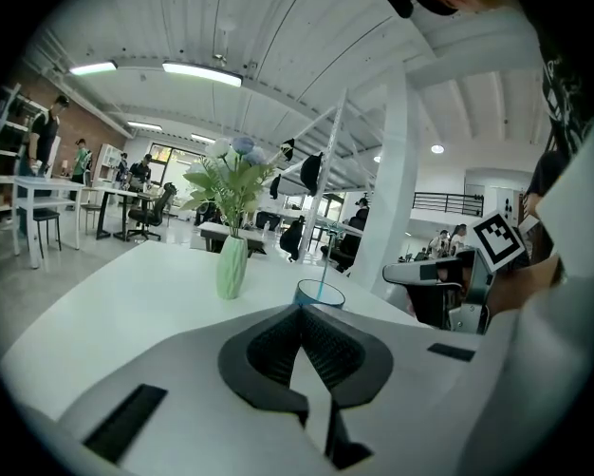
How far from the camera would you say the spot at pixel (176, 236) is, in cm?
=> 279.1 cm
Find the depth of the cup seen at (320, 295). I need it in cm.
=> 24.0 cm
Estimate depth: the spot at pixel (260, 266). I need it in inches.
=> 21.2 in
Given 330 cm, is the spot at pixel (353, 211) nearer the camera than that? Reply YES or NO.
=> NO
